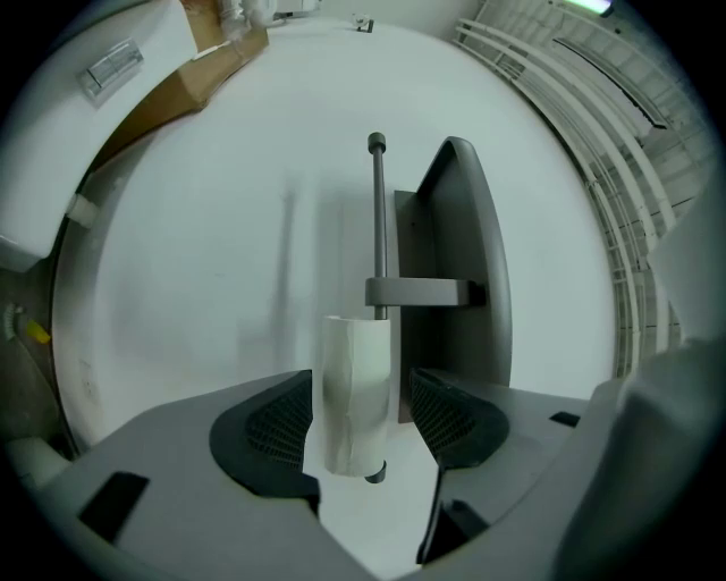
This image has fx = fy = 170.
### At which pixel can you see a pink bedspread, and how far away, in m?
no pink bedspread in this image

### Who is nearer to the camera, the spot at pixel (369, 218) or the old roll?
the old roll

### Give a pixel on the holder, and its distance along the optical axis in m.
(424, 293), 0.102 meters

